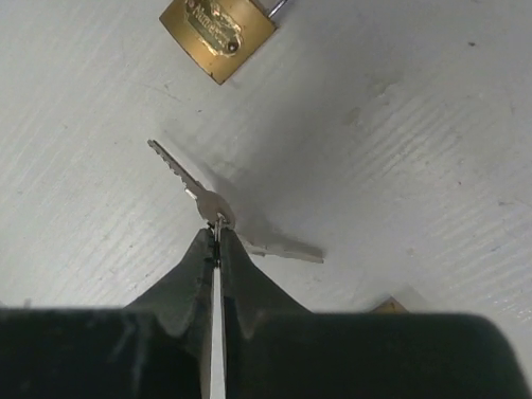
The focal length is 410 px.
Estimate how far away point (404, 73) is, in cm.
13.0
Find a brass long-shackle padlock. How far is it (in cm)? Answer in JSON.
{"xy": [214, 21], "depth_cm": 12.8}
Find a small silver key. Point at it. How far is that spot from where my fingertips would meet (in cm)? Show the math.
Where the fingertips would meet: at (218, 238), depth ≈ 14.9 cm
Small silver key: at (212, 206), depth ≈ 15.8 cm
Forward = object depth − fingertip depth = 15.8 − 14.9 = 0.9 cm
Right of the fingertips ≈ -0.2 cm
Down from the fingertips ≈ -1.1 cm
Distance = √(forward² + right² + down²) = √(0.9² + (-0.2)² + (-1.1)²) = 1.4 cm
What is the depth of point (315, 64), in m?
0.136
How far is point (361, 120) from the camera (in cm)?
13.8
